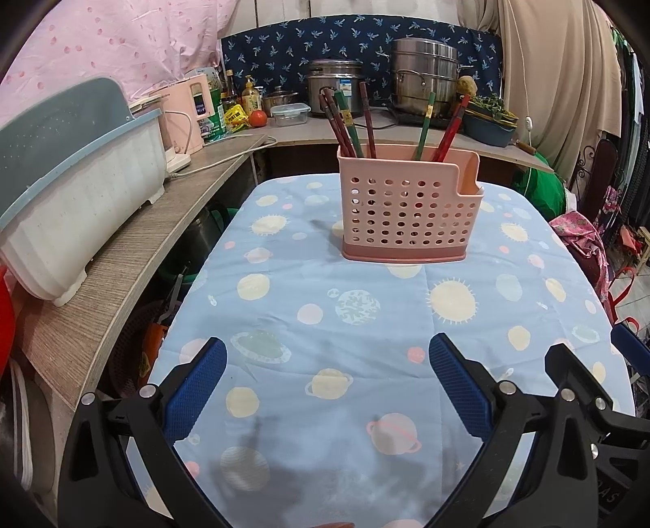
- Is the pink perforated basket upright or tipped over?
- Upright
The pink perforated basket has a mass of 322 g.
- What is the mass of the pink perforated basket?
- The pink perforated basket has a mass of 322 g.
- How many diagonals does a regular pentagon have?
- Five
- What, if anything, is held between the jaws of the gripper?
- Nothing
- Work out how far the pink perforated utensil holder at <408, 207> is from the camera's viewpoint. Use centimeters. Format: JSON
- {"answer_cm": 28.0}
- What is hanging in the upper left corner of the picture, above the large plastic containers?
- A pink patterned curtain
